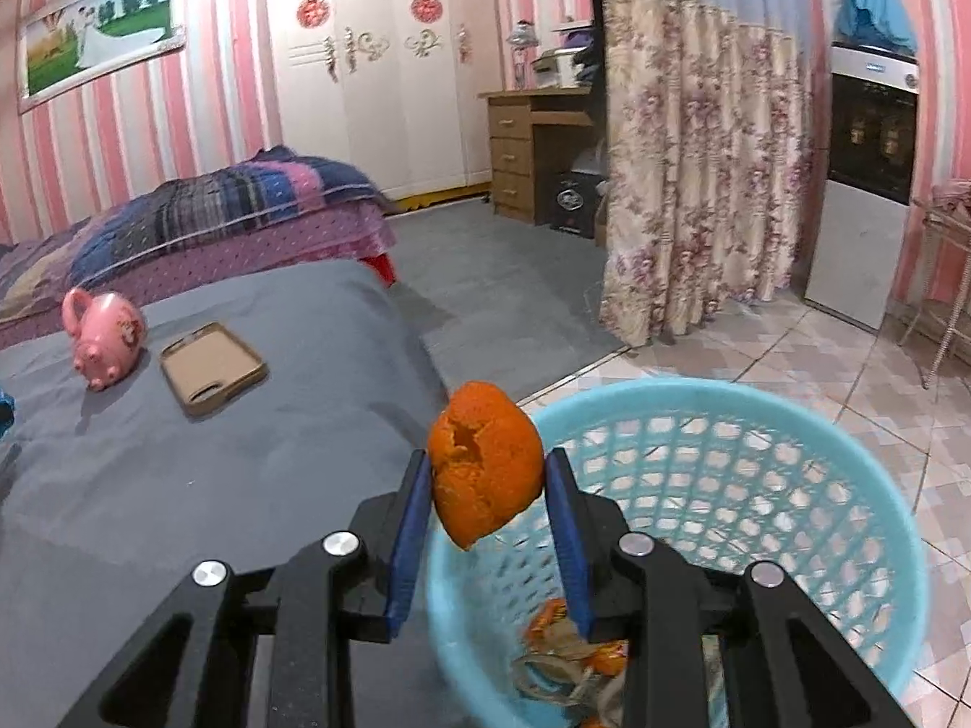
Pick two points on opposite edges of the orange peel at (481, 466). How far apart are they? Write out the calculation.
Real size ≈ 3.5 cm
Edges: (443, 409), (515, 517)
Size in the image = √((515 − 443)² + (517 − 409)²) = 130 px
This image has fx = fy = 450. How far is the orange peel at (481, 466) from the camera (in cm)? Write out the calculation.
Distance = focal length × real size / size in the image = 450 × 3.5 / 130 = 12.1 cm
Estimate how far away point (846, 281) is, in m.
1.218
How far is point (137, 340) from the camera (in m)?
0.344
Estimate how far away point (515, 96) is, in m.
2.045
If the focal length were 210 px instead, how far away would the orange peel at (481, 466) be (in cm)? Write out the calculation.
Distance = focal length × real size / size in the image = 210 × 3.5 / 130 = 5.7 cm
